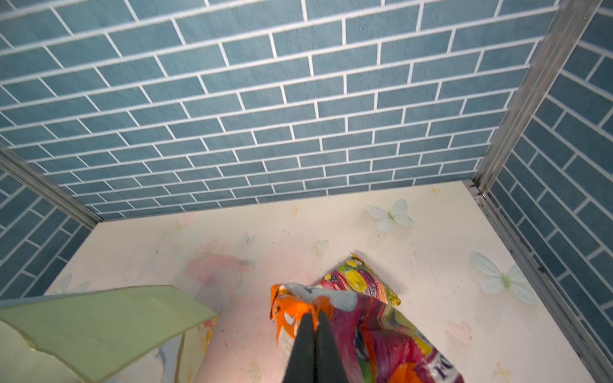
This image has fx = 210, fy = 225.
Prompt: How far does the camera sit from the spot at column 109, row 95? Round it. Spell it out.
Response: Forty-four centimetres

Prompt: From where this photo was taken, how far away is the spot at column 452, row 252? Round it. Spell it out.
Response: Forty-seven centimetres

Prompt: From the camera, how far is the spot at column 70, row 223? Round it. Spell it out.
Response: Sixty-seven centimetres

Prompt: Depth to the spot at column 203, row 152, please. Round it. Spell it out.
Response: Fifty-four centimetres

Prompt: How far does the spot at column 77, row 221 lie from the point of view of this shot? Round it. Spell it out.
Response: Sixty-nine centimetres

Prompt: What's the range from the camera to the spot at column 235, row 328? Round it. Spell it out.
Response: Forty-three centimetres

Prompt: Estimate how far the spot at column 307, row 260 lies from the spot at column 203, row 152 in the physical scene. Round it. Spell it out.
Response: Thirty-six centimetres

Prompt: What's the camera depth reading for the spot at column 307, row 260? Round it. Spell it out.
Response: Fifty centimetres

